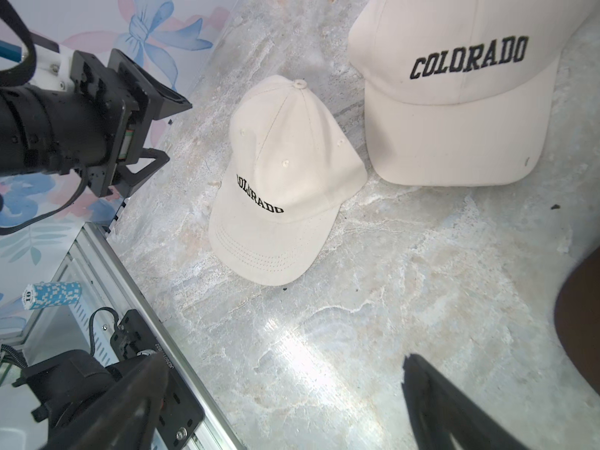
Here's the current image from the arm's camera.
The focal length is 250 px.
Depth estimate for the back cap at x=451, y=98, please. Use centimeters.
25.1 cm
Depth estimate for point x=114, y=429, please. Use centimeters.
6.5 cm
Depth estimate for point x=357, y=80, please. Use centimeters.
32.8 cm
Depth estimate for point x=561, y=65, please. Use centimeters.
25.8 cm
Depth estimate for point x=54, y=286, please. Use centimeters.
41.8 cm
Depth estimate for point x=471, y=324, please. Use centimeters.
25.1 cm
